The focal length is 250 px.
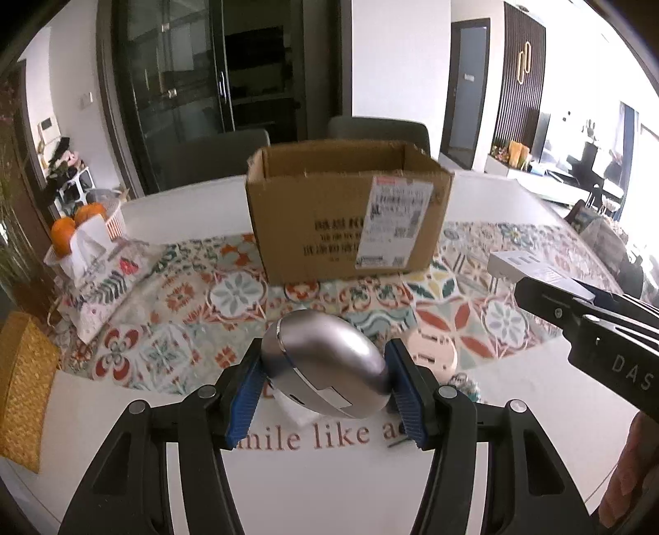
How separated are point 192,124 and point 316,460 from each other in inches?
69.66

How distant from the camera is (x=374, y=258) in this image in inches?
12.76

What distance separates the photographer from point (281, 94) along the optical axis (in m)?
2.472

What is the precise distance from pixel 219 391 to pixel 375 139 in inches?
34.90

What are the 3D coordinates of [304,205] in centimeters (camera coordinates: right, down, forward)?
(-2.3, -7.8, 25.8)

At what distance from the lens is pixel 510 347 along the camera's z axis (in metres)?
0.261

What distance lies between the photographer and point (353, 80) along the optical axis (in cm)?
107.5

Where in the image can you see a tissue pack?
(88, 246)

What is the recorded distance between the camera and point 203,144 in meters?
0.631

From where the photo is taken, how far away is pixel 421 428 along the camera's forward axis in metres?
0.066

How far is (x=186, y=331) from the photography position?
0.293 meters

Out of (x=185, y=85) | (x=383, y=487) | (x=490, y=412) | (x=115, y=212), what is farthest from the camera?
(x=185, y=85)

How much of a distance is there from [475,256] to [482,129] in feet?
9.328

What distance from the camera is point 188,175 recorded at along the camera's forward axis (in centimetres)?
66.1

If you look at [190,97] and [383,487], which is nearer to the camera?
[383,487]

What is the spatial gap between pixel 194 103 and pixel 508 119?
9.605 ft

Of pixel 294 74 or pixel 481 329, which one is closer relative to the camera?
pixel 481 329

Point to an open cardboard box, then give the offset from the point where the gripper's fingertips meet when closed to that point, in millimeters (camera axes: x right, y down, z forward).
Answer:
(350, 205), offset (25, -115, 133)

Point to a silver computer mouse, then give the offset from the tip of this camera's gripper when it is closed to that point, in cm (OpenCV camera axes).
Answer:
[325,363], offset (0.0, -0.2, -3.6)

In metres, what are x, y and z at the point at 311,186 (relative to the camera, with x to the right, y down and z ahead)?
(-0.015, -0.094, 0.244)
